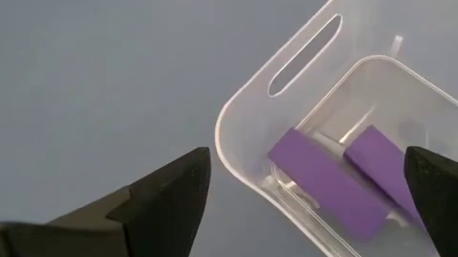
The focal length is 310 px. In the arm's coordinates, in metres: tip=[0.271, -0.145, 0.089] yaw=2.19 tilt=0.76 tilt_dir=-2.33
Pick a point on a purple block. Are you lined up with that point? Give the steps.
Purple block: at (357, 206)
Going straight down, the gripper lands at: (317, 188)
Error right in the image ≈ 0.022 m
Error up in the image ≈ -0.011 m
Image right, in the arm's axes = (cos(yaw), sin(yaw)) = (cos(2.19), sin(2.19)) = (-0.580, 0.814)
Image up, in the arm's axes = (-sin(yaw), cos(yaw)) = (-0.814, -0.580)
Move = error right × image right + error up × image up = 0.022 × (-0.580, 0.814) + (-0.011) × (-0.814, -0.580) = (-0.004, 0.024) m
New position = tip + move = (0.271, -0.145) + (-0.004, 0.024) = (0.267, -0.121) m
Distance to move = √((-0.004)² + 0.024²) = 0.024 m
Lined up (within 0.02 m)? 0.024 ≥ 0.02, so no
